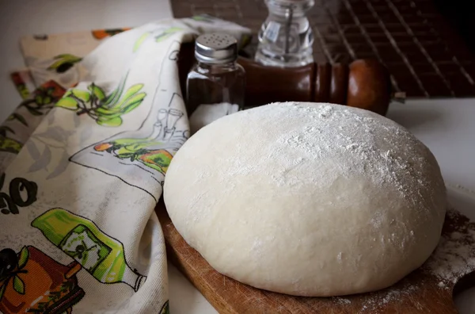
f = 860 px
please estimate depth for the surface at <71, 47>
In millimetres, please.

about 916 mm

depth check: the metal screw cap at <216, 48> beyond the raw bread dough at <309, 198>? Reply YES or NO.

YES

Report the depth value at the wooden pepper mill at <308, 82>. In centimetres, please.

about 77.5 cm

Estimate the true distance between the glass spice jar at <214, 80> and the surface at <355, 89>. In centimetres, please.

about 12.7 cm

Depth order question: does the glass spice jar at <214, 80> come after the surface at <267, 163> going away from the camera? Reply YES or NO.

YES

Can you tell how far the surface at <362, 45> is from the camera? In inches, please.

about 37.2 in

